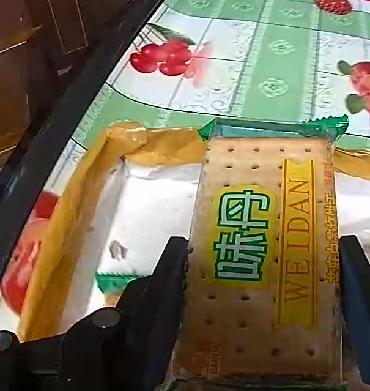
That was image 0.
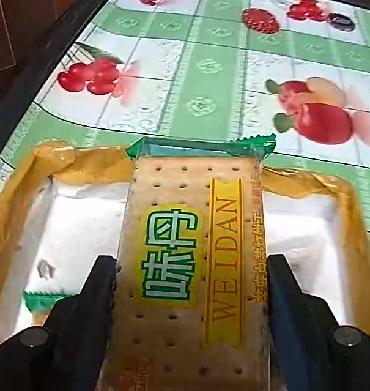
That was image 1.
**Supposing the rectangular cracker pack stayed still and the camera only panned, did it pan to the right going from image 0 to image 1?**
yes

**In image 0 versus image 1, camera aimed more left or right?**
left

